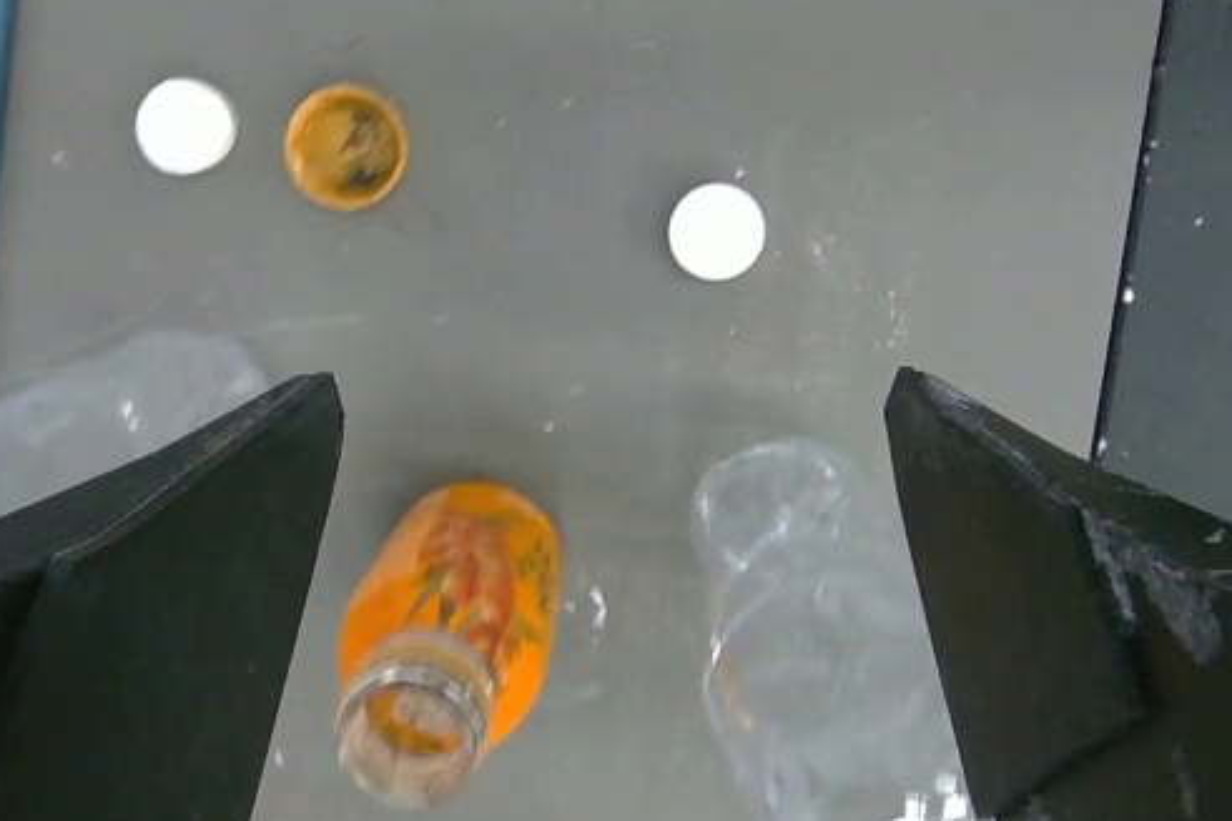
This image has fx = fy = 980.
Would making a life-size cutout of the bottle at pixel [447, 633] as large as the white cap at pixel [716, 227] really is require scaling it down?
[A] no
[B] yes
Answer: [B]
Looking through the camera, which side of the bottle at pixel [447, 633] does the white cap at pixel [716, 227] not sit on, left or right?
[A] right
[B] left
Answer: [B]
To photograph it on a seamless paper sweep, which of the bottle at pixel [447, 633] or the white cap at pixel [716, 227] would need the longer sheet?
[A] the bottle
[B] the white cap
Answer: [A]
